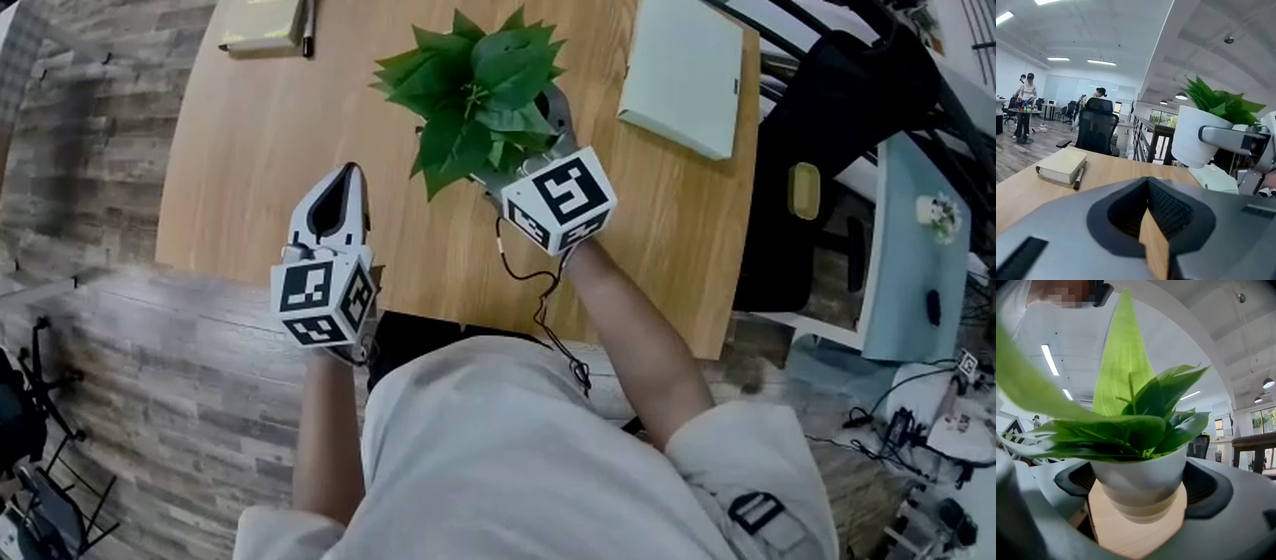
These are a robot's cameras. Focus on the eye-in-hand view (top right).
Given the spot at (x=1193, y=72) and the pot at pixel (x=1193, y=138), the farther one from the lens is the spot at (x=1193, y=72).
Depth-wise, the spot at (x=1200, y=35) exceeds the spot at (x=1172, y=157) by 88 cm.
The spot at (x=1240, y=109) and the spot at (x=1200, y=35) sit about 351 cm from each other.
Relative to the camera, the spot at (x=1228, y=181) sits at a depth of 45 cm.
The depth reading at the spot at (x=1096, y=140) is 132 cm.
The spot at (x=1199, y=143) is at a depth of 15 cm.
